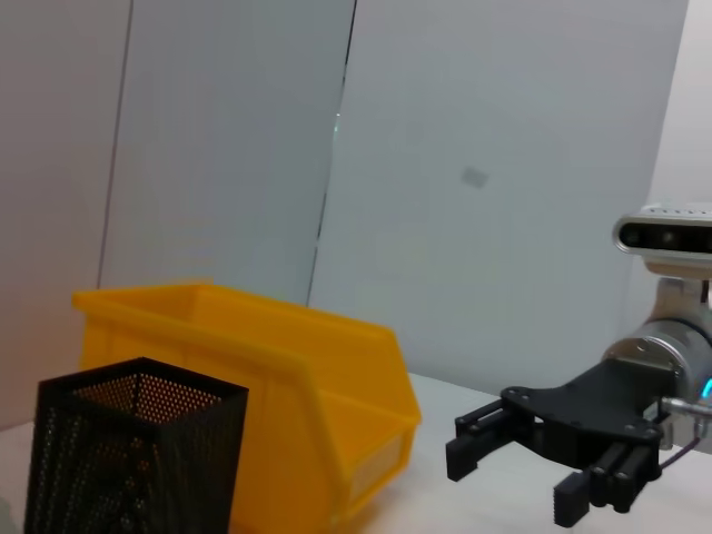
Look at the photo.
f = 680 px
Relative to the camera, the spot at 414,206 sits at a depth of 88.7 cm.
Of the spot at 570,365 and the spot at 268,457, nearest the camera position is the spot at 268,457.
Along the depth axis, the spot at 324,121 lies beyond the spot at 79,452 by 57.7 cm.
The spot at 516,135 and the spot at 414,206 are 15.4 cm apart.
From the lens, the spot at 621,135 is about 79.9 cm away.
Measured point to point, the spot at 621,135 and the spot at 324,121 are 36.1 cm apart.
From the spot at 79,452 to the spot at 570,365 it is 66.1 cm.
